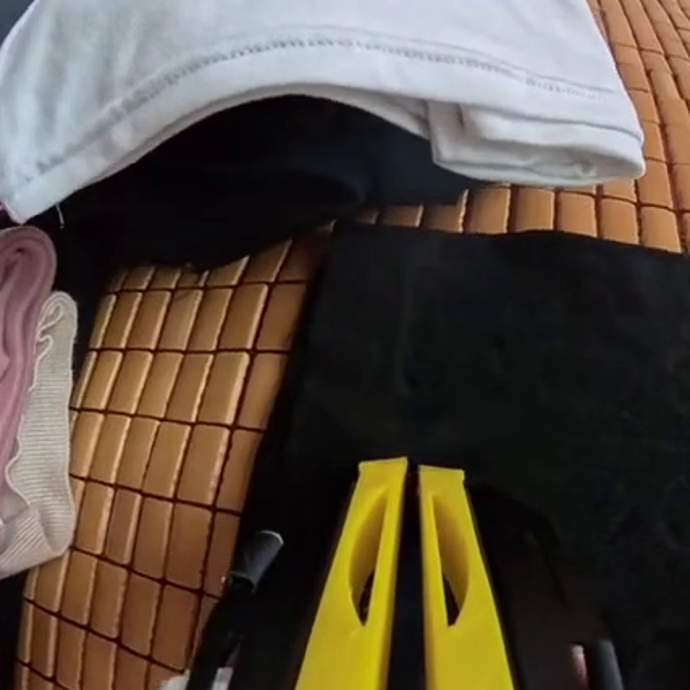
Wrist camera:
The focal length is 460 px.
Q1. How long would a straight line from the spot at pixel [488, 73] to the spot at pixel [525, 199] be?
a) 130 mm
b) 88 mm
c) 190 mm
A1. a)

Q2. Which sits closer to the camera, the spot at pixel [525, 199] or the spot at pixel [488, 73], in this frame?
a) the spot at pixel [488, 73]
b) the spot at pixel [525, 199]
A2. a)

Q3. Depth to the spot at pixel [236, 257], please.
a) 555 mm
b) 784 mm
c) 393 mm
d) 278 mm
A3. d)

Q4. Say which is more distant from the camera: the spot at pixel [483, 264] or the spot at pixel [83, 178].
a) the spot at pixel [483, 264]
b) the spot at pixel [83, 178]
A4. a)

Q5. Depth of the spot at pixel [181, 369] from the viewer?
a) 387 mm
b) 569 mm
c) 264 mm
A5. c)

